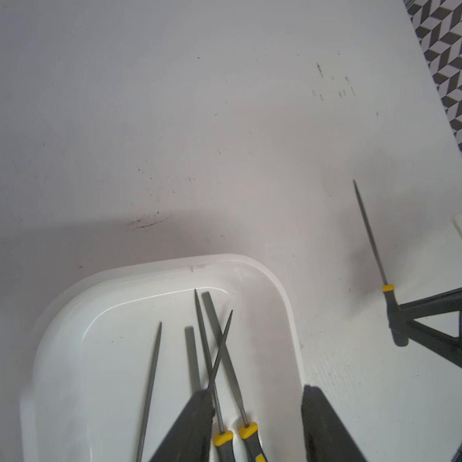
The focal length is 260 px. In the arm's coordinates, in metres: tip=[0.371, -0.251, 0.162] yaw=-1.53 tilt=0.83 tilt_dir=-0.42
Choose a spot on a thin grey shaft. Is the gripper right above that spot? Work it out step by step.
Thin grey shaft: pixel (371, 236)
Spot straight below the gripper: (162, 342)
Error right in the picture ≈ 0.280 m
Error up in the picture ≈ 0.122 m
Picture right, in the arm's axes = (cos(yaw), sin(yaw)) = (cos(-1.53), sin(-1.53)) = (0.041, -0.999)
Picture up, in the arm's axes = (-sin(yaw), cos(yaw)) = (0.999, 0.041)
Move = error right * picture right + error up * picture up = 0.280 * (0.041, -0.999) + 0.122 * (0.999, 0.041) = (0.133, -0.275) m
Target = tip + move = (0.371, -0.251) + (0.133, -0.275) = (0.504, -0.526) m
Length of the move = sqrt(0.133^2 + (-0.275)^2) = 0.305 m
Lined up (within 0.02 m)? 0.305 >= 0.02, so no
